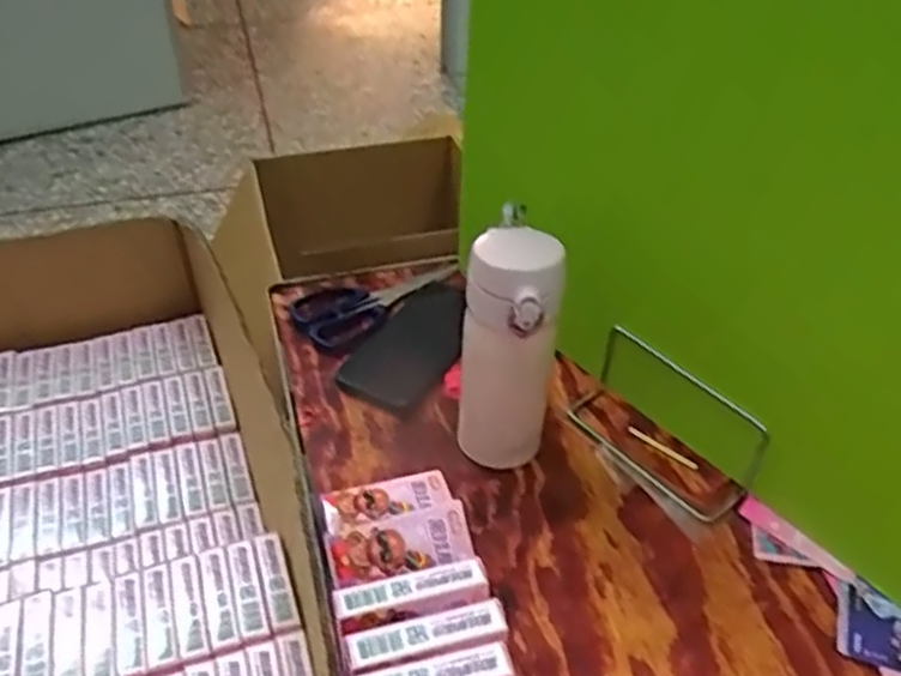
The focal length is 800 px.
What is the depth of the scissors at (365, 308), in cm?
78.7
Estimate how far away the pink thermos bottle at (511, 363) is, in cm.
58.4
